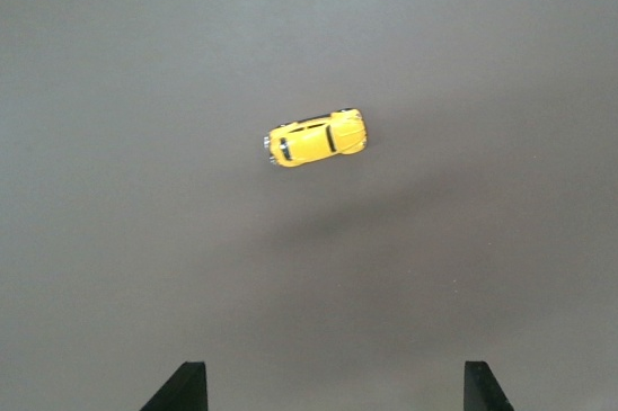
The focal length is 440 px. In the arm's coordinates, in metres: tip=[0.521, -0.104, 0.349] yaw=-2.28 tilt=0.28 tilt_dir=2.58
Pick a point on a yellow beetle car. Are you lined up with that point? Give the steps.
Yellow beetle car: pixel (294, 143)
Where the gripper would land: (340, 152)
Offset right in the image: about -0.048 m
Offset up in the image: about 0.011 m
Image right, in the arm's axes = (cos(yaw), sin(yaw)) = (cos(-2.28), sin(-2.28)) = (-0.651, -0.759)
Image up, in the arm's axes = (-sin(yaw), cos(yaw)) = (0.759, -0.651)
Move = offset right * image right + offset up * image up = -0.048 * (-0.651, -0.759) + 0.011 * (0.759, -0.651) = (0.040, 0.029) m
Goal = tip + move = (0.521, -0.104) + (0.040, 0.029) = (0.561, -0.075) m
Length of the move = sqrt(0.040^2 + 0.029^2) = 0.049 m
Lined up (within 0.02 m)? 0.049 >= 0.02, so no
